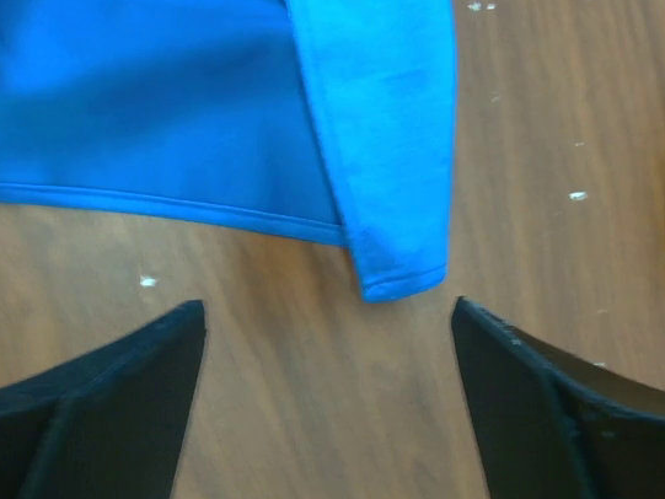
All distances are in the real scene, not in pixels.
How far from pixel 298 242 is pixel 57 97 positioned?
0.10 meters

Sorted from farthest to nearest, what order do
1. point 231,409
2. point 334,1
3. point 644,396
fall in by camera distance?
point 231,409, point 334,1, point 644,396

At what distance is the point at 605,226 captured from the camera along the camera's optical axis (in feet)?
0.74

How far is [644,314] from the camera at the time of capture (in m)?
0.23

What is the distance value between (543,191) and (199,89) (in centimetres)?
15.4

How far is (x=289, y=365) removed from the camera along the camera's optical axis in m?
0.22

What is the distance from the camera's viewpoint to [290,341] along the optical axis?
0.22 m

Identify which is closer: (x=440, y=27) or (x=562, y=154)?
(x=440, y=27)

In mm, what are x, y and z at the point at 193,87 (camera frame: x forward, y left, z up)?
(179, 52, 60)

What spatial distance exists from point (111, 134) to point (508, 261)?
0.577ft

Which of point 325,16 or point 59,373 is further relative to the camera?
point 325,16

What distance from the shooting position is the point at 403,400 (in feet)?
0.75

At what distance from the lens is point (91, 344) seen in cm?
20.6

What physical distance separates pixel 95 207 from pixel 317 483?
0.527ft

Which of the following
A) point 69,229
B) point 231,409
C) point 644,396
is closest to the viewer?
point 644,396

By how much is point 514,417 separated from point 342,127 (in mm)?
124

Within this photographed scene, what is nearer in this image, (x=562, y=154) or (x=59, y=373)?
(x=59, y=373)

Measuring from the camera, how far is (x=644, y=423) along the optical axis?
6.0 cm

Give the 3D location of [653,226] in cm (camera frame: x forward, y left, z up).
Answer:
(22.8, -15.3, 1.1)

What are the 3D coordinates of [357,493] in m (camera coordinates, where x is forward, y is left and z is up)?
(0.233, -0.012, -0.119)

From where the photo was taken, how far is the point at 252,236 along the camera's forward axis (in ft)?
0.68

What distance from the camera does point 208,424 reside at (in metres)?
0.22

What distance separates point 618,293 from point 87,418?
0.774ft
